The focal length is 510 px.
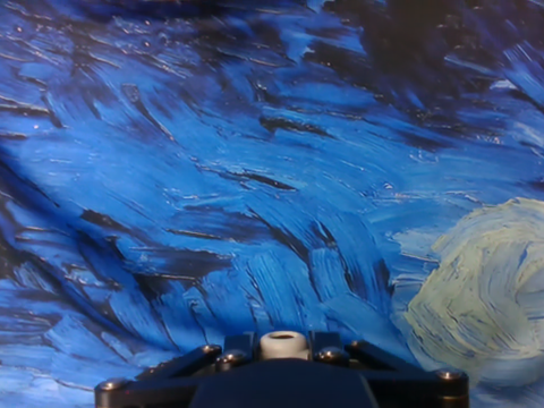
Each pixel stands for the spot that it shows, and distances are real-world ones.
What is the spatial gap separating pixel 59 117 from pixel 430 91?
0.998ft

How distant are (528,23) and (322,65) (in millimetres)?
177

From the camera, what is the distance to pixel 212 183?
0.420 metres

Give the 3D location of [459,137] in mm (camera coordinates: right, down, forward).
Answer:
(155, -55, 419)

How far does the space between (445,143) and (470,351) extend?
0.561 feet

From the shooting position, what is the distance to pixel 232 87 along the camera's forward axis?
0.422m

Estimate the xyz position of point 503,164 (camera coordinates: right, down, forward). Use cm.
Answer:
(19.2, -3.2, 41.8)

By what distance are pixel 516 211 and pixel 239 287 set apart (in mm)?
236

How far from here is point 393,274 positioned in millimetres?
416

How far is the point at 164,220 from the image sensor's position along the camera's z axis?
42.0cm

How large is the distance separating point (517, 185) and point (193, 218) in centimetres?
26.8

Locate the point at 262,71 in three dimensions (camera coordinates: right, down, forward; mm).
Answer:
(-8, -109, 422)

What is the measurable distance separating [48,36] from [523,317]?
449 mm

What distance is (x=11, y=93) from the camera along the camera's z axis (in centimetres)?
42.4

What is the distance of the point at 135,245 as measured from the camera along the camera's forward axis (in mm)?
420

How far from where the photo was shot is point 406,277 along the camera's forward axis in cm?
41.6

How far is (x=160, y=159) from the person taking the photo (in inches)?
16.58

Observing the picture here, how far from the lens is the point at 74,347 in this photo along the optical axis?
419mm
